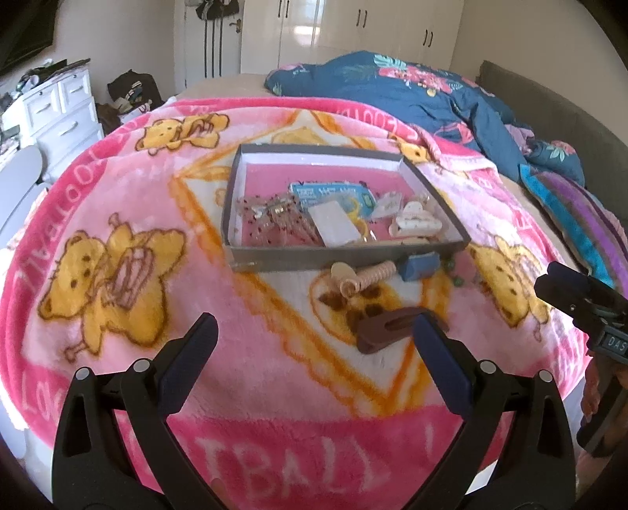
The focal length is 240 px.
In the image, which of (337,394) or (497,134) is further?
(497,134)

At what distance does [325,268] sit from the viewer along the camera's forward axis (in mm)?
257

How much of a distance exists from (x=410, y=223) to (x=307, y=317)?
17.8cm

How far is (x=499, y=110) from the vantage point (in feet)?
2.744

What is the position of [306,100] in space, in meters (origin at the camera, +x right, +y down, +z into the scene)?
(-0.019, -0.396, 0.553)

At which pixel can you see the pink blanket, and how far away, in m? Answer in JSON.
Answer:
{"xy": [157, 220], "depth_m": 0.265}

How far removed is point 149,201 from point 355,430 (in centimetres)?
36.6

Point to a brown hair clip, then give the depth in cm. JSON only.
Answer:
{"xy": [387, 328], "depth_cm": 19.4}

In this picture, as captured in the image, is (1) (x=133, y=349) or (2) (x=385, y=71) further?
(2) (x=385, y=71)

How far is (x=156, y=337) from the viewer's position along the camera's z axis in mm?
163

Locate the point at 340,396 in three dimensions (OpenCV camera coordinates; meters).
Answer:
(0.021, 0.115, 0.165)

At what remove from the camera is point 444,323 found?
22.1 centimetres

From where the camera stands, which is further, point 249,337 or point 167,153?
point 167,153

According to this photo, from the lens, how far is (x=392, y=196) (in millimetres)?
314

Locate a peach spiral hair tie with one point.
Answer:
[371,277]

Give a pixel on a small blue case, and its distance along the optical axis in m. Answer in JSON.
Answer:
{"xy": [420, 266], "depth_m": 0.245}

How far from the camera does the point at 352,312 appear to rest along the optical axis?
0.221 m

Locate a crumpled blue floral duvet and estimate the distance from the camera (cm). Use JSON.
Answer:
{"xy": [432, 94], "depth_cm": 51.3}

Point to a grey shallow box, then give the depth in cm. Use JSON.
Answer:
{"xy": [345, 257], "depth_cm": 24.4}

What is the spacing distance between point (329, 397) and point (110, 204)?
38.4 centimetres

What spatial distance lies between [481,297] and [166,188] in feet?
1.524

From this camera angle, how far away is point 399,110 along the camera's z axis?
0.526 metres

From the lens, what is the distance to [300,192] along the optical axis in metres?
0.338
